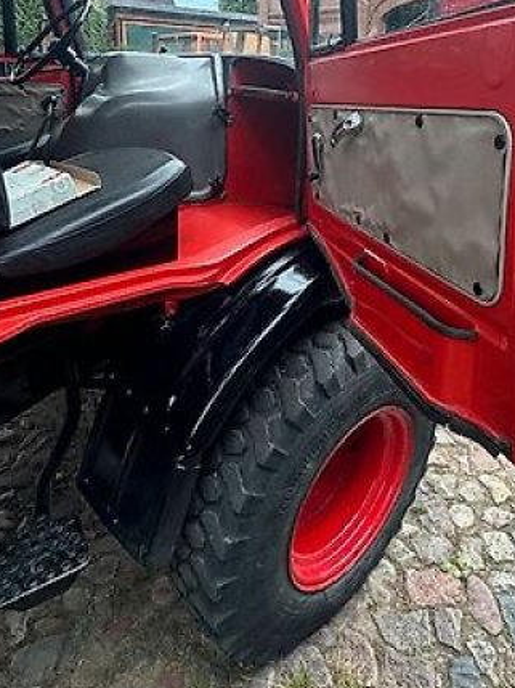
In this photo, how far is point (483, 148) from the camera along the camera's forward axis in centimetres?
97

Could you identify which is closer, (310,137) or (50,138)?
(310,137)

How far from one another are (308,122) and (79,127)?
1.02 m

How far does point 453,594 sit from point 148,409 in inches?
48.9

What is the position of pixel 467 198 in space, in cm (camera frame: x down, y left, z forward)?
(-28, -40, 104)

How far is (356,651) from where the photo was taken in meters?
1.92

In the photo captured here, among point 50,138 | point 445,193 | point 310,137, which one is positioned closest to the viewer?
point 445,193

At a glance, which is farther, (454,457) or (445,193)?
(454,457)

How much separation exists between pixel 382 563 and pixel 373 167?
147cm

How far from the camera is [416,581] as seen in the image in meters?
2.13

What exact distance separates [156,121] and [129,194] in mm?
820

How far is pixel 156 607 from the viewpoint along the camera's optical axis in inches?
81.2

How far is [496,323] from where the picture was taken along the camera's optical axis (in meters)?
1.06

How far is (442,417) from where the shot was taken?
1.23 meters

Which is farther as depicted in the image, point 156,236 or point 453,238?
point 156,236

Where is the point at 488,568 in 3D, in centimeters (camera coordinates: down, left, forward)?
(76, -82, 218)

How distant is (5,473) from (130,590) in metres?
0.82

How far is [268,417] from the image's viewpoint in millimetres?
1590

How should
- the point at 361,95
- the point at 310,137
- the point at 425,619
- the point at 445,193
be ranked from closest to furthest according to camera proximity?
the point at 445,193, the point at 361,95, the point at 310,137, the point at 425,619

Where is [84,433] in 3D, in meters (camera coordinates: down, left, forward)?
(0.36, 0.75, 2.72)

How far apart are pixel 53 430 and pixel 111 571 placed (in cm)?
84

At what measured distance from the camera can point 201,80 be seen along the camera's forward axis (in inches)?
81.9

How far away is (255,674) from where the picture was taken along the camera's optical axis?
1.87 m
